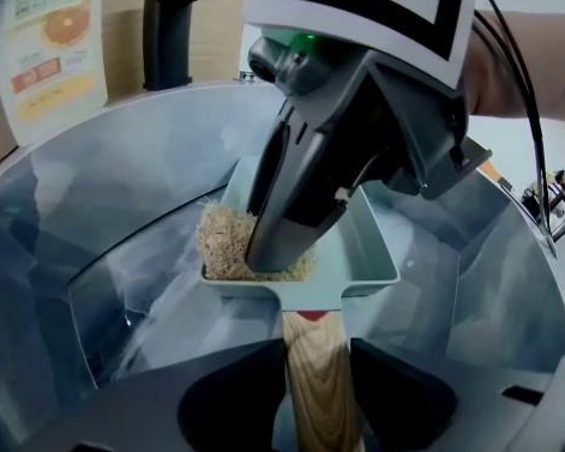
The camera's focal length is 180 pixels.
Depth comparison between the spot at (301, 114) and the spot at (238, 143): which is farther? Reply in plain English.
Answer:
Between the spot at (301, 114) and the spot at (238, 143), the object deeper in the scene is the spot at (238, 143).
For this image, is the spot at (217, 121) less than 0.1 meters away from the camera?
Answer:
no
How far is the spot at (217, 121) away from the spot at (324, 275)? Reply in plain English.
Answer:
Taking depth into account, the spot at (217, 121) and the spot at (324, 275) are 0.208 meters apart.
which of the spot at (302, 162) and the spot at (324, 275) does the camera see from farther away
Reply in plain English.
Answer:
For the spot at (302, 162) versus the spot at (324, 275), the deeper object is the spot at (324, 275).
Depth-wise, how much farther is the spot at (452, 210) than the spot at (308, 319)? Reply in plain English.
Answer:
The camera's distance to the spot at (452, 210) is greater than its distance to the spot at (308, 319) by 0.096 meters.
